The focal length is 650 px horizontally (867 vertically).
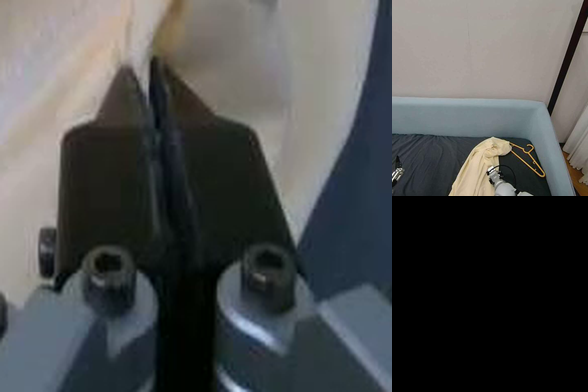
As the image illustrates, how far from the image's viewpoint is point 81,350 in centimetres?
8.1

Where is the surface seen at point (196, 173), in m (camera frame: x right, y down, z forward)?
(0.000, -0.003, 0.117)

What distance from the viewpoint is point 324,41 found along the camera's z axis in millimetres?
178

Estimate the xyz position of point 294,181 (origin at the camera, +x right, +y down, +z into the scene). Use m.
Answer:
(0.023, -0.003, 0.164)

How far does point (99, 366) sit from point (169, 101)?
2.18 inches

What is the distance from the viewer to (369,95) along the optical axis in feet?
0.67

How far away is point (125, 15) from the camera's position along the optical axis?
14.9cm

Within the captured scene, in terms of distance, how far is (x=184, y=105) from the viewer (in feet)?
0.43

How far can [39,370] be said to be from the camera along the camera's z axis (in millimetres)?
76

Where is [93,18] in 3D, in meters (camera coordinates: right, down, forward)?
(-0.024, -0.031, 0.148)

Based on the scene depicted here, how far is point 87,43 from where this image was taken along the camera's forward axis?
146 millimetres

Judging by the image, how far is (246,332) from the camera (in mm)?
96

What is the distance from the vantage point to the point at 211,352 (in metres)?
0.11
